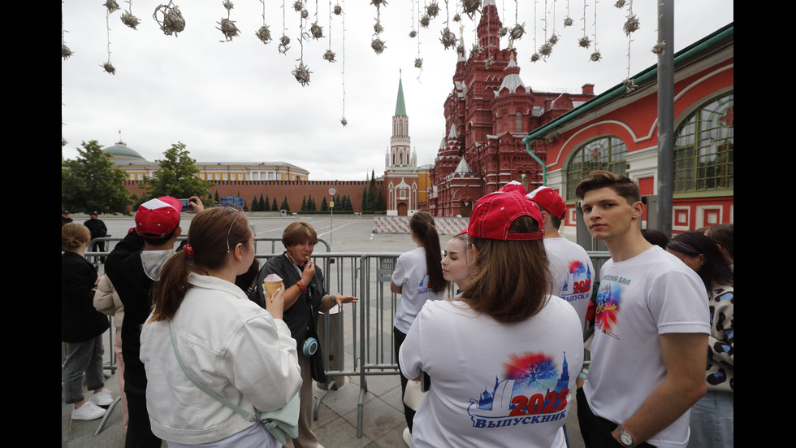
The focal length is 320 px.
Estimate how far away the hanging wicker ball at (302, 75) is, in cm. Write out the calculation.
Edge pixels: (295, 66), (309, 82)
Actual size: about 15.8 cm
Size in pixels = sqrt((309 - 295)^2 + (82 - 66)^2) = 21 px
Depth = focal length * actual size / size in pixels = 320 * 15.8 / 21 = 240.8 cm
